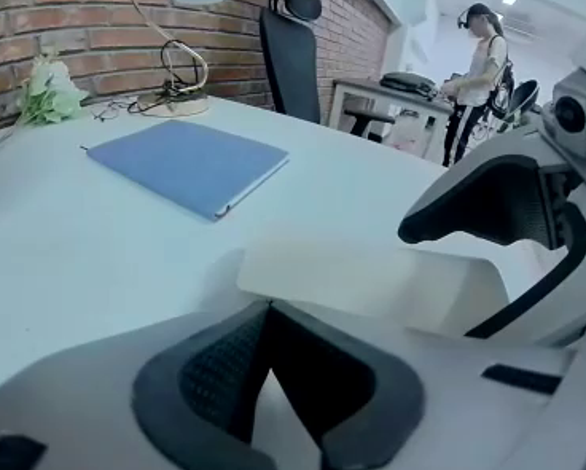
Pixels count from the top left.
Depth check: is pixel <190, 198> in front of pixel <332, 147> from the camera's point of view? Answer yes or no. yes
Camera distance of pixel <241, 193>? 21.3 centimetres
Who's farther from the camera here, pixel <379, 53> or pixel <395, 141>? pixel <395, 141>
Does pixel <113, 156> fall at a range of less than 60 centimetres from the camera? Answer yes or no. yes
